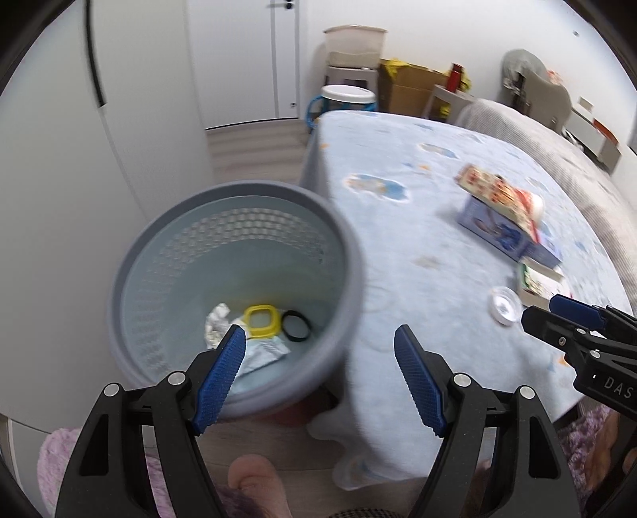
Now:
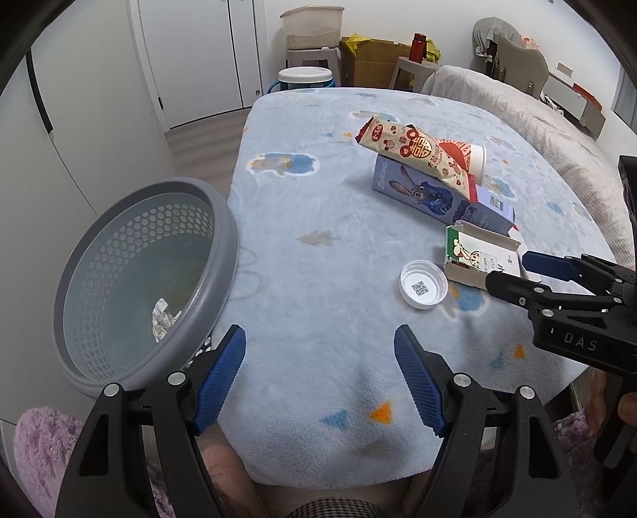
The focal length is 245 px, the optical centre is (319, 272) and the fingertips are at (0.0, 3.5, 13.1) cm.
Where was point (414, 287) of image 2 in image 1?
[499, 307]
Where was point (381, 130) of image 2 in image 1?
[476, 175]
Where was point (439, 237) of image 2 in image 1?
[509, 269]
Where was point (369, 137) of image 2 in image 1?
[466, 180]
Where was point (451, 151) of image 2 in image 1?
[522, 200]
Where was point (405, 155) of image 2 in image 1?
[493, 200]
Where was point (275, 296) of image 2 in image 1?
[404, 309]
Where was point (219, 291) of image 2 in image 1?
[358, 302]
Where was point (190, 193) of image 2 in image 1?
[290, 200]
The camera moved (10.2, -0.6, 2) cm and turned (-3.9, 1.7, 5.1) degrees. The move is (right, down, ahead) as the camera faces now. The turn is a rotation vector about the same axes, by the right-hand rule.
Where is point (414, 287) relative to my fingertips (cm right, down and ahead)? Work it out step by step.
Match in image 1: (499, 307)
Lens distortion: too large to triangulate
Estimated depth: about 18.4 cm
Right of the camera: about 7.5 cm
Down from the camera: about 1.2 cm
From the fingertips = (right, down, depth) - fingertips = (7.5, 1.2, 18.4) - (0.0, 3.5, 13.1) = (7.5, -2.3, 5.3) cm
If I closed now, would that point be between the fingertips? no
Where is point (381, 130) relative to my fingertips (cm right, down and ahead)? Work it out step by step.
Match in image 1: (476, 175)
Lens distortion: too large to triangulate
Estimated depth: about 19.7 cm
Right of the camera: about 5.8 cm
Down from the camera: about -13.3 cm
From the fingertips = (right, down, depth) - fingertips = (5.8, -13.3, 19.7) - (0.0, 3.5, 13.1) = (5.8, -16.8, 6.6) cm
If I closed now, would that point be between the fingertips? no
